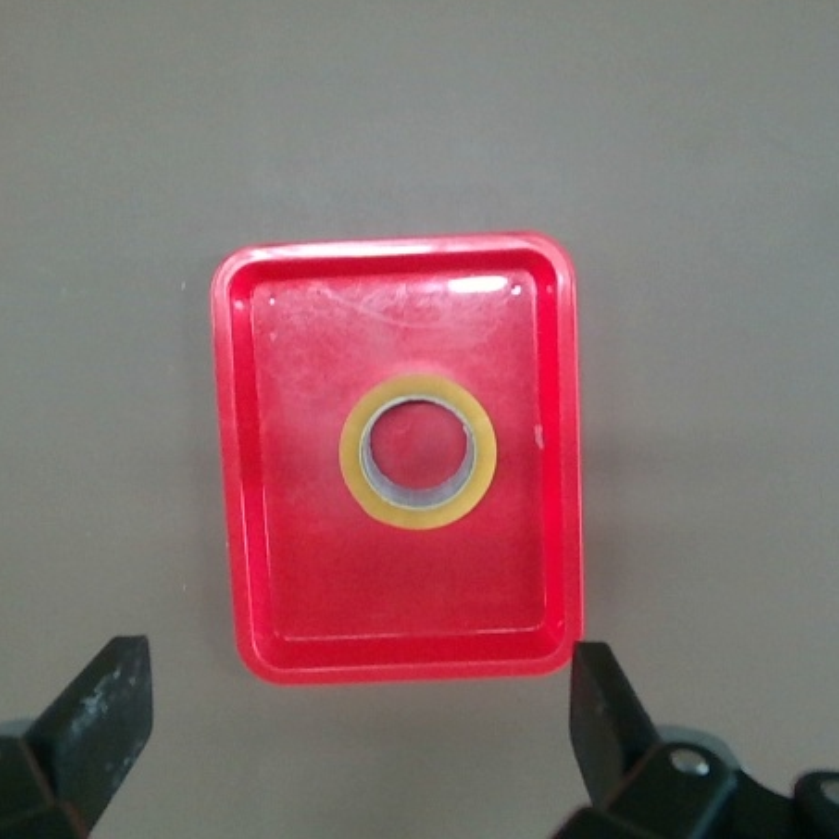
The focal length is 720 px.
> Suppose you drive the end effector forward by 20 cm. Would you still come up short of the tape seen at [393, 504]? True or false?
True
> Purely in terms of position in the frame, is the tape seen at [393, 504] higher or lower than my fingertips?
Higher
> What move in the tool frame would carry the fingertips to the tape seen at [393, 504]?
Left: 0.2 cm, down: 5.7 cm and forward: 34.5 cm
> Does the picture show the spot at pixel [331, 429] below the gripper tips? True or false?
False
